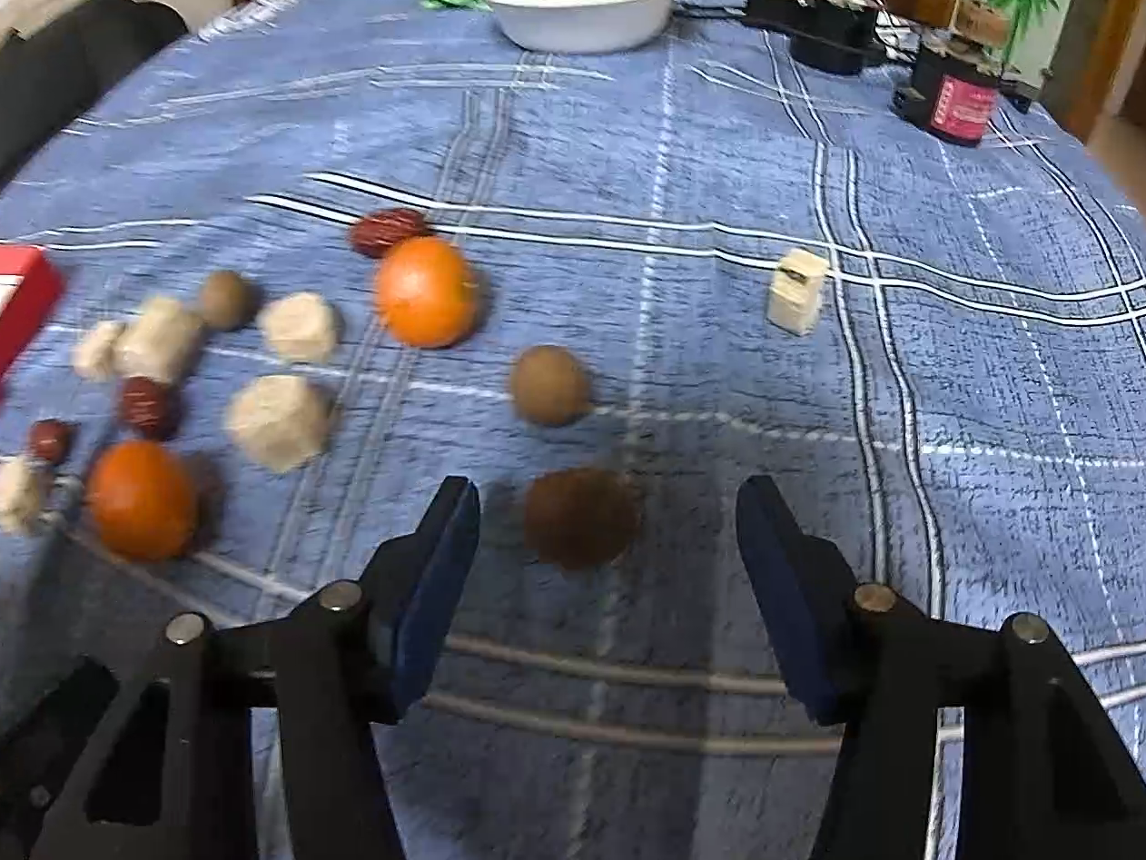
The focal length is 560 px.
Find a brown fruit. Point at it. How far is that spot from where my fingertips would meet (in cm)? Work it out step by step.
Where the fingertips would meet: at (609, 503), depth: about 12.9 cm
Brown fruit: at (583, 514), depth: about 11.1 cm
Ahead = object depth - fingertip depth = 11.1 - 12.9 = -1.8 cm
Right of the fingertips: about -0.5 cm
Down from the fingertips: about -0.3 cm
Straight-line distance = sqrt(ahead^2 + right^2 + down^2) = sqrt((-1.8)^2 + (-0.5)^2 + (-0.3)^2) = 1.9 cm
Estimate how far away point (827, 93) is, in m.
0.278
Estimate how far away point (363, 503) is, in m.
0.127
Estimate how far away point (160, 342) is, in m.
0.135
